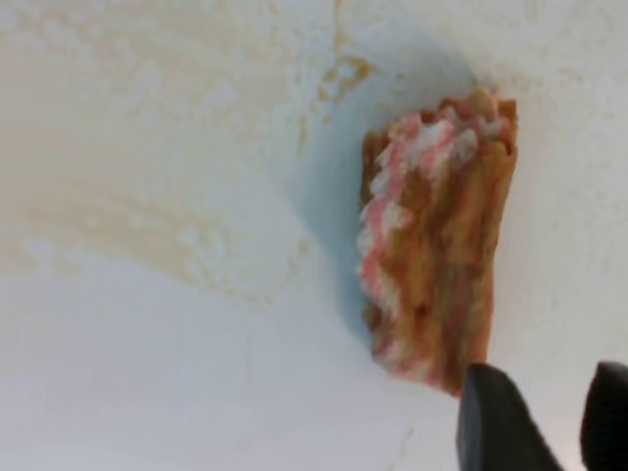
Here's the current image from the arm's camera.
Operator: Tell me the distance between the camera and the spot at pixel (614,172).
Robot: Around 251 mm.
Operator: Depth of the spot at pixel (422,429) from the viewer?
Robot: Around 266 mm.
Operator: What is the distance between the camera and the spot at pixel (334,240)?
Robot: Around 248 mm.
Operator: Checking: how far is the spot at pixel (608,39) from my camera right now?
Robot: Around 241 mm.
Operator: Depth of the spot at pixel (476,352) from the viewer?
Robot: Around 233 mm.
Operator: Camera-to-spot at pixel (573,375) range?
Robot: Around 266 mm.
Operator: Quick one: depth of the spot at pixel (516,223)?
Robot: Around 252 mm.
